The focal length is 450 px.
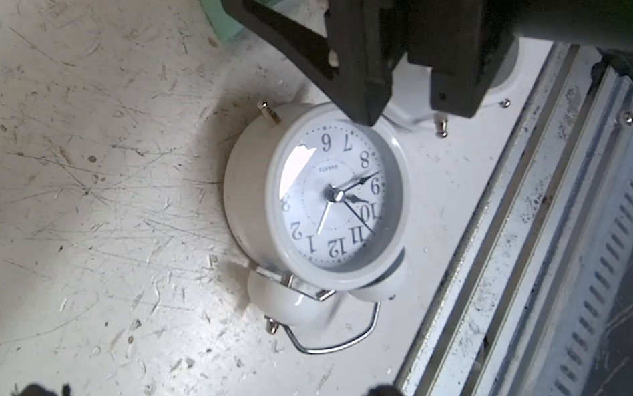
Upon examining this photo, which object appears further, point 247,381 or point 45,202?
point 247,381

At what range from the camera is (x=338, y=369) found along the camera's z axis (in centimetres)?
26.2

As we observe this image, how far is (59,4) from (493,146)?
0.275 meters

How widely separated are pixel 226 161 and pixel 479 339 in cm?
18.9

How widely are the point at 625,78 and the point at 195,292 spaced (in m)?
0.353

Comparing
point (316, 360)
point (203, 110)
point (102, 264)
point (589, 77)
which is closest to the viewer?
point (102, 264)

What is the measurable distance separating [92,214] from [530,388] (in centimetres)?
28.4

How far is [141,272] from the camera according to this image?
0.205 meters

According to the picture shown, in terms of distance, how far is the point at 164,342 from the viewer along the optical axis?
211 mm

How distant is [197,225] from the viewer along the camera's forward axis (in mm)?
220

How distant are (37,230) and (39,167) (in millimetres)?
27

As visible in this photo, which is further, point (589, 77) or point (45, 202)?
point (589, 77)

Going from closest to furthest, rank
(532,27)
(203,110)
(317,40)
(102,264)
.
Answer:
1. (532,27)
2. (317,40)
3. (102,264)
4. (203,110)

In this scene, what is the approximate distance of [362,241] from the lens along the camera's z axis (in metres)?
0.231

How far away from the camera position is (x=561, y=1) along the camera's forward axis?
0.441 feet

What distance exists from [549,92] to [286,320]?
0.252 meters

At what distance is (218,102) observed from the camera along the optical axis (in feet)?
0.742

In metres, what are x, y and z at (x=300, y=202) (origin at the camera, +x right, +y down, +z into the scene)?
(-0.009, 0.001, 0.212)

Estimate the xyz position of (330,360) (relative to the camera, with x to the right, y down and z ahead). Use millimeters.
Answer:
(5, 82, 260)

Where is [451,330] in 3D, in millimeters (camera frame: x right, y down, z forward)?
(76, 72, 301)

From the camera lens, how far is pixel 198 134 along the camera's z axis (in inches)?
8.69

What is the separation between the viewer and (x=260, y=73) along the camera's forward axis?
239 mm

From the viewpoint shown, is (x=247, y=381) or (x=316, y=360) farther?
(x=316, y=360)
